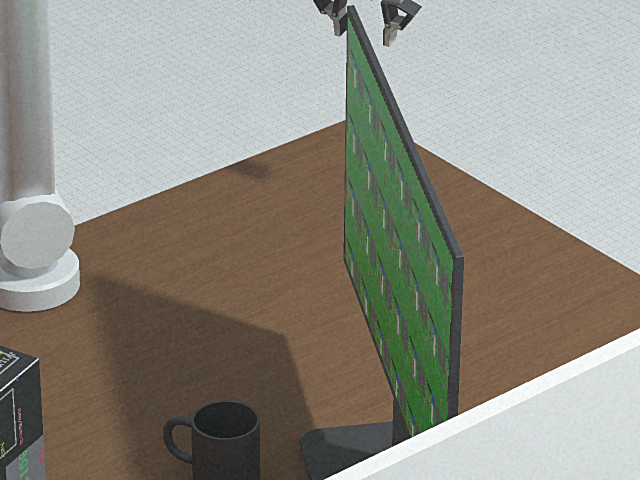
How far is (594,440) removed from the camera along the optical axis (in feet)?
8.726

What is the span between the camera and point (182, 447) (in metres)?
3.038

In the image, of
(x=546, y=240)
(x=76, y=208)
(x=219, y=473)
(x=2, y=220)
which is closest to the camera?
(x=219, y=473)

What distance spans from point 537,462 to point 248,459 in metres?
0.426

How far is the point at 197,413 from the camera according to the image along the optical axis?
2955 mm

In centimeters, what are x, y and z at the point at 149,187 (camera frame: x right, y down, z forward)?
(-31.8, -9.8, 520.8)

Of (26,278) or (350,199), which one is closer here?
(350,199)

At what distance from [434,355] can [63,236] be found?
2.340 ft

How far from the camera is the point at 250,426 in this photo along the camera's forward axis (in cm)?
297.2

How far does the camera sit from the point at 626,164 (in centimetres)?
529.5

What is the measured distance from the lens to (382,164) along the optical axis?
9.311 ft

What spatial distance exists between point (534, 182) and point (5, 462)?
2.545 m

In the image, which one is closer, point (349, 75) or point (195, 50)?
point (349, 75)

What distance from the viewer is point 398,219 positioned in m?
2.779

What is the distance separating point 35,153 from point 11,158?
28 millimetres

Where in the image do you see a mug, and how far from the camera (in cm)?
(220, 441), 291.3 cm

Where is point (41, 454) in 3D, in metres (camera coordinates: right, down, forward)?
(-0.287, 0.221, 2.876)

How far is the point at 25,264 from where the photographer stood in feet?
10.619
